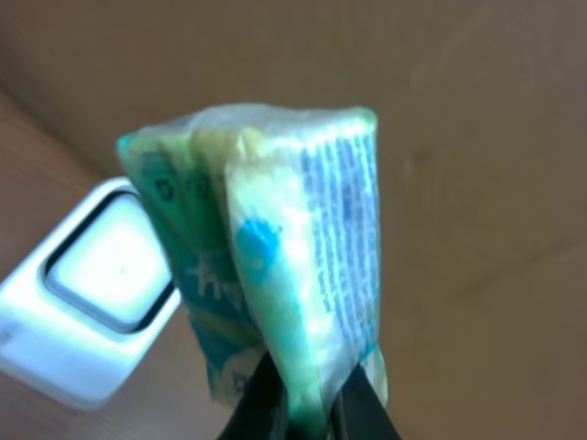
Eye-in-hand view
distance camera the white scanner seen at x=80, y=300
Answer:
Approximately 26.6cm
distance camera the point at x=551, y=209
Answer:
Approximately 23.7cm
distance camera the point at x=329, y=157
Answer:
Approximately 7.2cm
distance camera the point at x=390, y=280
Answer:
Approximately 32.9cm
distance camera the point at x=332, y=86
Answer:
Approximately 25.4cm
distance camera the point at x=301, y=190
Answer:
Approximately 6.9cm
